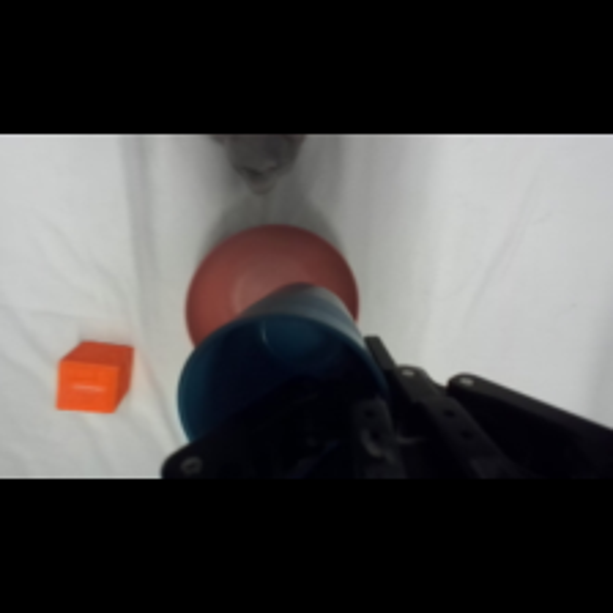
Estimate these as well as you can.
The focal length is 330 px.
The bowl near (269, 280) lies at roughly 378 millimetres from the camera.
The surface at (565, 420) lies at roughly 94 millimetres from the camera.
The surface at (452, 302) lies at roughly 426 millimetres from the camera.
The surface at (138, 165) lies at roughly 329 millimetres from the camera.
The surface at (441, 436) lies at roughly 82 millimetres from the camera.
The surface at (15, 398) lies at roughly 370 millimetres from the camera.
